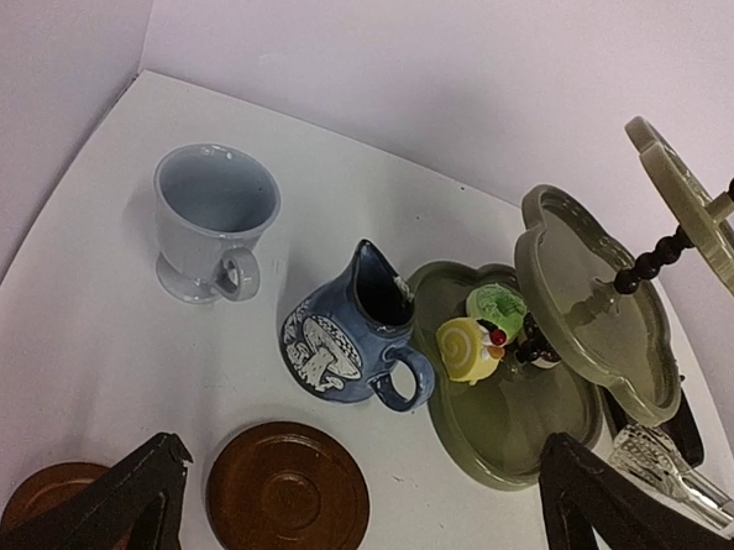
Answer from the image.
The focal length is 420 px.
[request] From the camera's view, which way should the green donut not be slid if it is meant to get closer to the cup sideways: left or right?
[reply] right
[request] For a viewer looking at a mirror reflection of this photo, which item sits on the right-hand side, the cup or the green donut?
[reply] the cup
